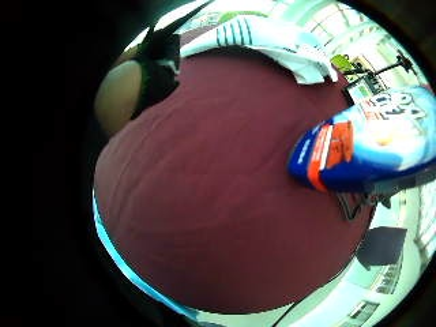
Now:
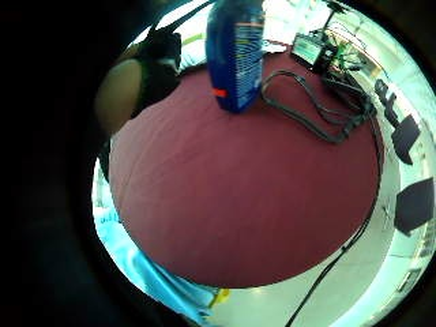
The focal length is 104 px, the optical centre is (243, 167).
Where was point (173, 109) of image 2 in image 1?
[205, 133]
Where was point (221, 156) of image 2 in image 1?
[268, 241]
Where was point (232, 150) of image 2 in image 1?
[279, 236]
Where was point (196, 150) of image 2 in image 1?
[242, 232]
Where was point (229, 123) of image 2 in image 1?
[286, 203]
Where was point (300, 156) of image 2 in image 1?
[319, 237]
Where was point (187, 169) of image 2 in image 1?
[226, 250]
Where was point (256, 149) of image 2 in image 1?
[297, 235]
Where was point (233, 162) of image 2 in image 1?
[276, 247]
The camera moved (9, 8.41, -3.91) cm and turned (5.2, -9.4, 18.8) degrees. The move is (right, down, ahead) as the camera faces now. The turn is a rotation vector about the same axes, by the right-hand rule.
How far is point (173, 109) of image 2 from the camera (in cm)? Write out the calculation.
Same point in image 1: (205, 133)
Lens distortion: too large to triangulate
Depth ~ 13.5 cm
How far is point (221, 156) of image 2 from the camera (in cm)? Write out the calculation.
Same point in image 1: (268, 241)
Lens distortion: too large to triangulate
Depth ~ 11.6 cm
